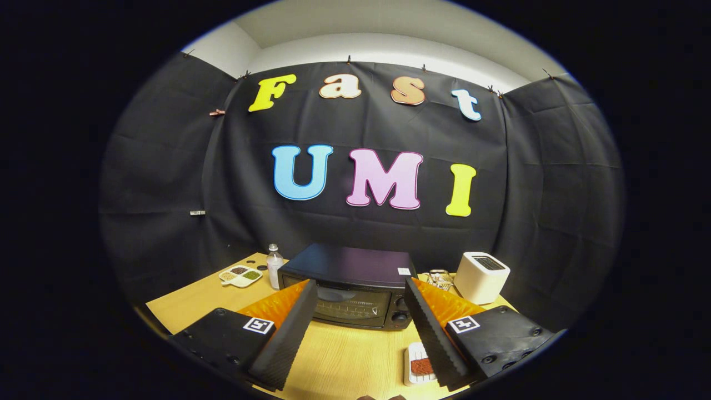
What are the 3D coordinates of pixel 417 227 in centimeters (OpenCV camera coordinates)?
(27.5, 11.1, 84.5)

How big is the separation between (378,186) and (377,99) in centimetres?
55.0

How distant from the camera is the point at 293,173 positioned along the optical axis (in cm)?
83.9

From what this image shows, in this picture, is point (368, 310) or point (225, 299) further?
point (225, 299)

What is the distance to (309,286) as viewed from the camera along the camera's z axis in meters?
0.13

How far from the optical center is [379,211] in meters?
0.85

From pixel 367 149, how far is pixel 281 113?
21.45 inches

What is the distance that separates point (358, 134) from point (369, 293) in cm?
77.7

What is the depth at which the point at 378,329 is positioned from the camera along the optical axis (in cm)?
37.5

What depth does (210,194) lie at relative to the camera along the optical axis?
0.82 metres

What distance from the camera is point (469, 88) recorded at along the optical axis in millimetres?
784

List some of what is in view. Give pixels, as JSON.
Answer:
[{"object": "small white tray", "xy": [415, 351]}, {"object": "wooden table", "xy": [333, 360]}]

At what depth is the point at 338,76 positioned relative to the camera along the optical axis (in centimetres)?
78.2

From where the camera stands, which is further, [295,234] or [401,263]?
[295,234]

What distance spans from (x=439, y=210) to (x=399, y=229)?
228 mm

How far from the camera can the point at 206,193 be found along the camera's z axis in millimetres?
800

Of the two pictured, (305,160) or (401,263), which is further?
(305,160)

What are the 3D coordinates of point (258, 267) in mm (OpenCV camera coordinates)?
(-455, 306, 675)
